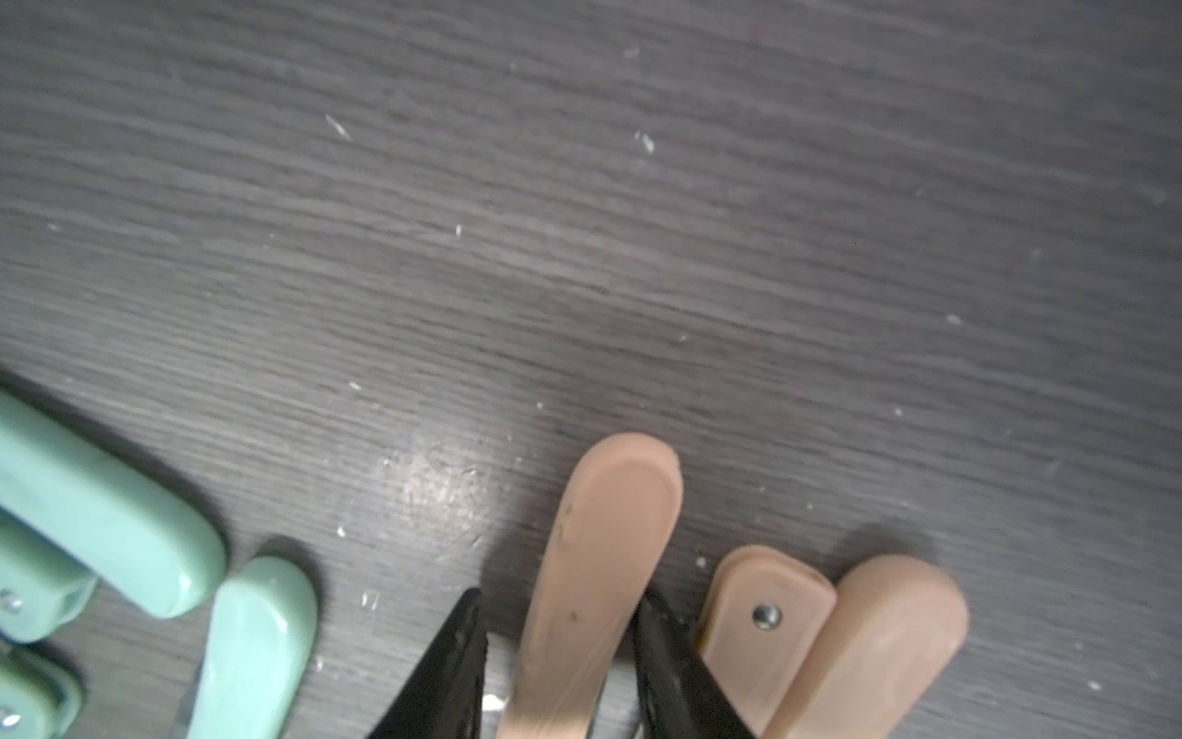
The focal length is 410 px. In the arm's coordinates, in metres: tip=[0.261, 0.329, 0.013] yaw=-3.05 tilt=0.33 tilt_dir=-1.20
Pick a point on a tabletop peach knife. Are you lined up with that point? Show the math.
Tabletop peach knife: pixel (606, 524)
Where the gripper would land: (574, 608)
Gap right in the picture ≈ 0.006 m
Gap up in the picture ≈ 0.027 m
Picture right, in the arm's axes = (cos(yaw), sin(yaw)) = (cos(-3.05), sin(-3.05)) = (-0.996, -0.091)
Picture up, in the arm's axes = (-sin(yaw), cos(yaw)) = (0.091, -0.996)
Move = gap right × picture right + gap up × picture up = 0.006 × (-0.996, -0.091) + 0.027 × (0.091, -0.996) = (-0.004, -0.027) m
New position = tip + move = (0.261, 0.329) + (-0.004, -0.027) = (0.257, 0.302) m
Length of the move = √((-0.004)² + (-0.027)²) = 0.027 m
Lined up (within 0.02 m)? 0.027 ≥ 0.02, so no
